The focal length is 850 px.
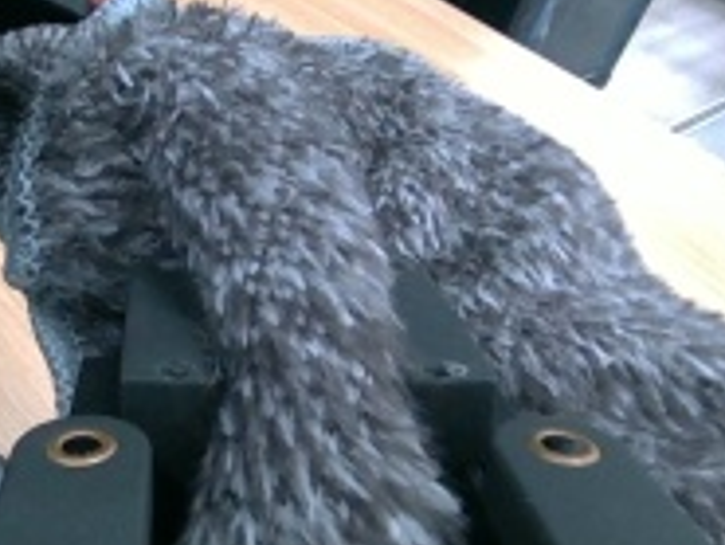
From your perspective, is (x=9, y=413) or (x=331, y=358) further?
(x=9, y=413)

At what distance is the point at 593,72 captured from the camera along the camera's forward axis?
199.1 cm

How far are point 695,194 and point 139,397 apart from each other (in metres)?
0.473

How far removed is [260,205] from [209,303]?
0.039 feet

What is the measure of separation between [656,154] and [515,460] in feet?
1.596

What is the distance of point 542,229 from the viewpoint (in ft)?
0.375

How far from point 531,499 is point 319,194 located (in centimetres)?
3.8

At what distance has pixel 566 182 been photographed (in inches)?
4.88

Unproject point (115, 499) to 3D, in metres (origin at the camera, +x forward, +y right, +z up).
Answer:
(0.062, -0.019, -0.017)

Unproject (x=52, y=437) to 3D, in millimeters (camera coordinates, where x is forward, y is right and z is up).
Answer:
(67, -26, -14)

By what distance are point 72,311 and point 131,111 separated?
2.5cm

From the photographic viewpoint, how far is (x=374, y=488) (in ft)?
0.225

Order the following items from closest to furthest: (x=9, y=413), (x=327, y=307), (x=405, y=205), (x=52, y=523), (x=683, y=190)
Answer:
(x=52, y=523), (x=327, y=307), (x=405, y=205), (x=9, y=413), (x=683, y=190)

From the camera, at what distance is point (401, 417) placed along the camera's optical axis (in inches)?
2.92

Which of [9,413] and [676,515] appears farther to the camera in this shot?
[9,413]

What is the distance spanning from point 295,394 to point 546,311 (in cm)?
4.0

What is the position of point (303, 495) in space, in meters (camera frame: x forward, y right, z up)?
(0.067, -0.005, -0.017)

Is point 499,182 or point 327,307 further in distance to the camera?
point 499,182

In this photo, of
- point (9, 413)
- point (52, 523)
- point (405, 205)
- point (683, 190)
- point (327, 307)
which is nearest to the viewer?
point (52, 523)

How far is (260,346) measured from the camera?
0.245ft

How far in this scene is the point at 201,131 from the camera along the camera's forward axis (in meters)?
0.093

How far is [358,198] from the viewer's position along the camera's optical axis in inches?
3.71

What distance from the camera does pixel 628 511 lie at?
0.221 feet
